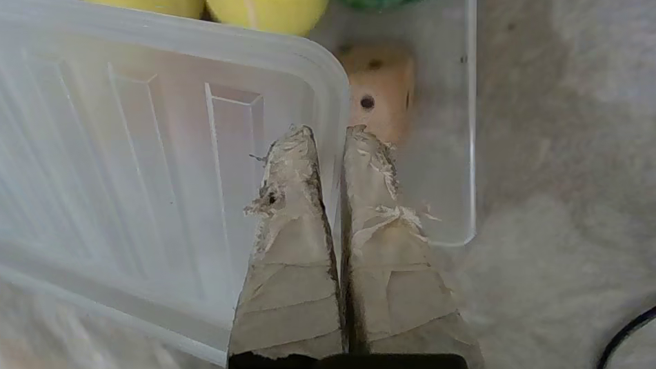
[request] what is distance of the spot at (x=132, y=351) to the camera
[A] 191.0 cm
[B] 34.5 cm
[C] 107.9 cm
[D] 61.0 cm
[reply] [D] 61.0 cm
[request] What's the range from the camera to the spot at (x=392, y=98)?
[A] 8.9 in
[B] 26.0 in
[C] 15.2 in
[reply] [A] 8.9 in
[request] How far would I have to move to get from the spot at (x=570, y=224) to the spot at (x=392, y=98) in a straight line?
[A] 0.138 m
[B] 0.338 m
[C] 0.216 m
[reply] [A] 0.138 m
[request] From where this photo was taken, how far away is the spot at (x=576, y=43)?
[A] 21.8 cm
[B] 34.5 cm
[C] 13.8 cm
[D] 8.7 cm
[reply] [A] 21.8 cm
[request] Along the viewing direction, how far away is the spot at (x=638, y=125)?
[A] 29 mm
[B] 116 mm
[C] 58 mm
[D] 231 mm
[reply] [D] 231 mm
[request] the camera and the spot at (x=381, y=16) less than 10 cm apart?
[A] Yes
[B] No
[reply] [B] No
